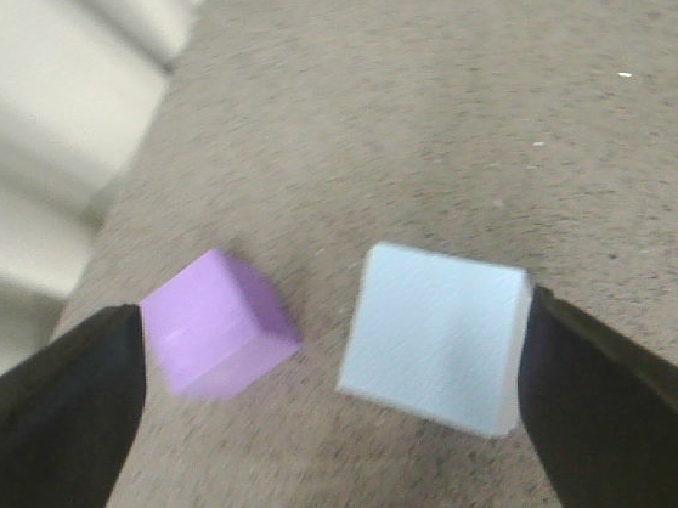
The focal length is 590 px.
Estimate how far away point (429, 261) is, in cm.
22.6
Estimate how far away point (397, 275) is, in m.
0.23
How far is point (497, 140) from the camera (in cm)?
36.4
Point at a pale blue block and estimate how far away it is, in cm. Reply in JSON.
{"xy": [436, 342], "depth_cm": 21.4}
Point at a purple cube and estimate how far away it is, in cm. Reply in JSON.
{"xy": [218, 326], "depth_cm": 31.7}
